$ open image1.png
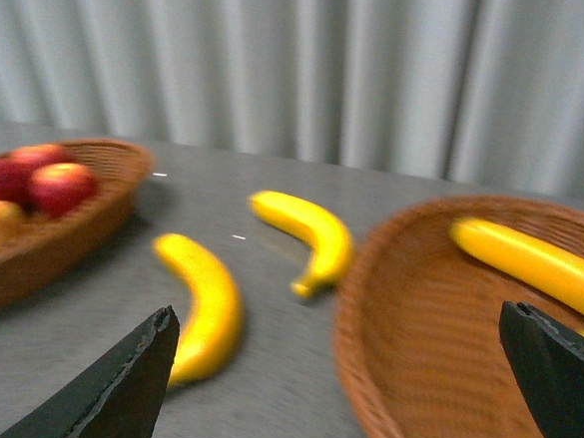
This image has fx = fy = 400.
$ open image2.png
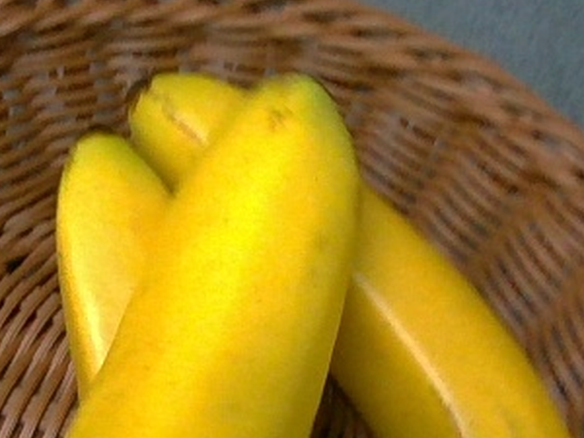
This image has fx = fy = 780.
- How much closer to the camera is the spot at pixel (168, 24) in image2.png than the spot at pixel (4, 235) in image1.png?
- 0.159 meters
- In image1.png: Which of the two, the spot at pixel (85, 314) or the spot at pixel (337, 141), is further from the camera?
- the spot at pixel (337, 141)
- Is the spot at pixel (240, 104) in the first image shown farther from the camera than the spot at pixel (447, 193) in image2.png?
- yes
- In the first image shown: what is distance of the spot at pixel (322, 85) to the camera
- 0.617 meters
